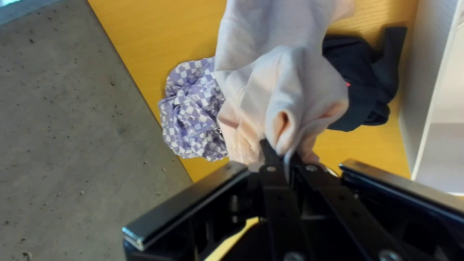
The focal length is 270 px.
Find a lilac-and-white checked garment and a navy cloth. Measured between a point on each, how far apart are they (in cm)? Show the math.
Lilac-and-white checked garment: pixel (190, 104), depth ≈ 52.4 cm
Navy cloth: pixel (366, 66), depth ≈ 43.1 cm
Difference across the image ≈ 30.4 cm
Depth difference = 52.4 − 43.1 = 9.3 cm
Distance = √(difference across the image² + depth difference²) = √(30.4² + 9.3²) = 31.8 cm
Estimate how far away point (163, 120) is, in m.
0.614
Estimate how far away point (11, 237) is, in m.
0.402
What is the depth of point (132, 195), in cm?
62.4
